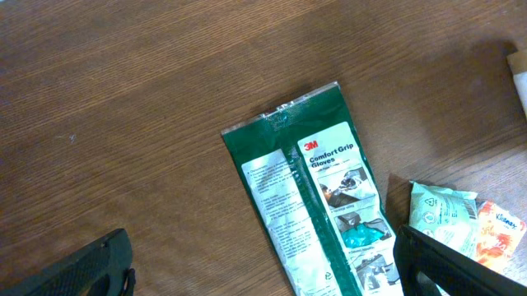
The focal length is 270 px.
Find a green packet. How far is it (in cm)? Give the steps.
Pixel: (305, 171)
Opposite edges: (264, 227), (375, 185)
Span in pixels = √((375 - 264)² + (227 - 185)²) = 119 px
Real span ≈ 13.3 cm
Depth = focal length × real span / span in pixels = 270 × 13.3 / 119 = 30.2 cm
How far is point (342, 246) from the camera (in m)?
0.30
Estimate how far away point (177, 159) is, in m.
0.31
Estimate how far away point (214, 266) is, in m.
0.31
